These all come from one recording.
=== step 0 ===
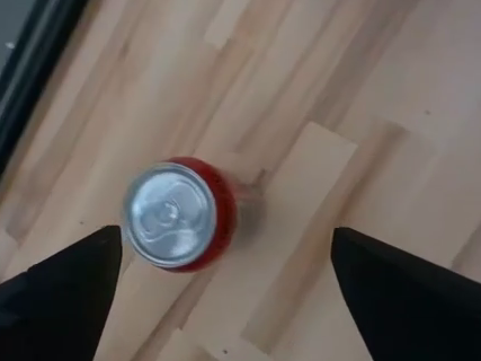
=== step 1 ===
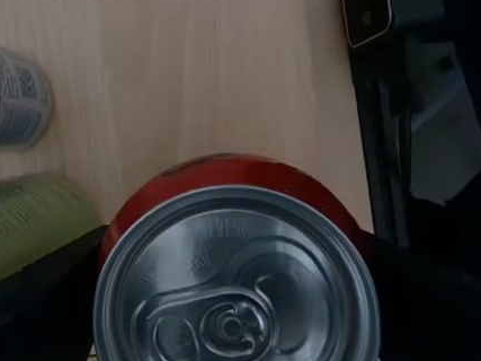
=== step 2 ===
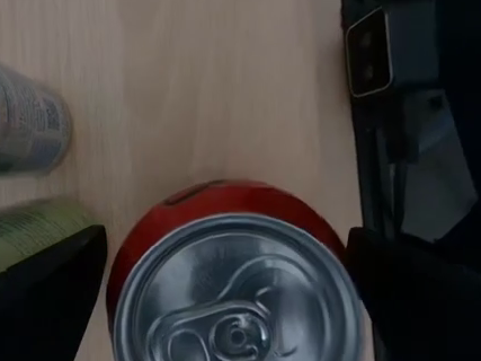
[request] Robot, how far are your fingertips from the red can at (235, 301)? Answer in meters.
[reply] 0.026 m away.
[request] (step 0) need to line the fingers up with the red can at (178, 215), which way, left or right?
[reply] Left, judging by the image.
